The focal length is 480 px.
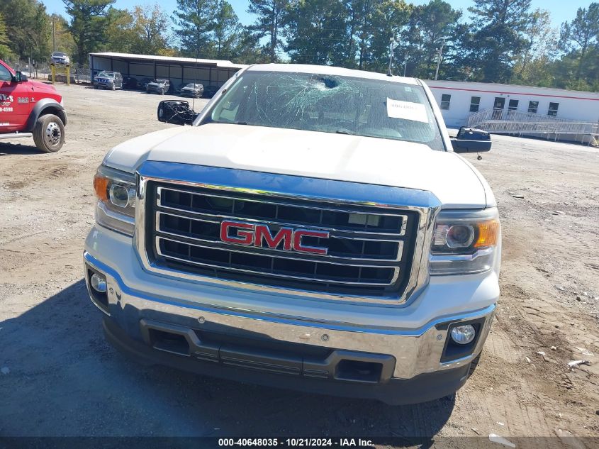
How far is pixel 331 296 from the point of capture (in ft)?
7.41

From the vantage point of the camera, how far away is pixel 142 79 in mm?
49969

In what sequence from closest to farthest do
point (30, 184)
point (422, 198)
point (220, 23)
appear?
point (422, 198) < point (30, 184) < point (220, 23)

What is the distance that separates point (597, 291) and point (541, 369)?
2.16m

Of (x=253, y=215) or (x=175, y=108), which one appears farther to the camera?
(x=175, y=108)

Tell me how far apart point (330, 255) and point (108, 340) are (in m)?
1.42

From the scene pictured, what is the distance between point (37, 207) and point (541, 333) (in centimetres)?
613

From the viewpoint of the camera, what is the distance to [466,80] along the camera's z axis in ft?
216

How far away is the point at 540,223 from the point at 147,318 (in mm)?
7464

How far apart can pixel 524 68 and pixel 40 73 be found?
6789 cm

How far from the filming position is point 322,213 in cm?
222

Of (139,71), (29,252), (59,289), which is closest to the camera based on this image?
(59,289)

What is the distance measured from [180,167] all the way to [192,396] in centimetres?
140

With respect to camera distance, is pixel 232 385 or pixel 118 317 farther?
pixel 232 385

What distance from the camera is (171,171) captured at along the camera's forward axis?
7.58 ft

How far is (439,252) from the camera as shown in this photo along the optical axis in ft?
7.61

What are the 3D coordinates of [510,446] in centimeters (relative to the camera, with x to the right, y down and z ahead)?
(117, 123, 266)

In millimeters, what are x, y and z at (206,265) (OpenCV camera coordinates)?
(-460, 204, 2381)

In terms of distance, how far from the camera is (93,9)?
2411 inches

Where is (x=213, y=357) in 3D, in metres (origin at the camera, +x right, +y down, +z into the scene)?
(-0.42, 0.64, 2.31)

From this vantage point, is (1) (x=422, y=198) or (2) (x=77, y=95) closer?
(1) (x=422, y=198)

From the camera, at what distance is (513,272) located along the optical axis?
552 cm

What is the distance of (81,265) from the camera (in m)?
4.59
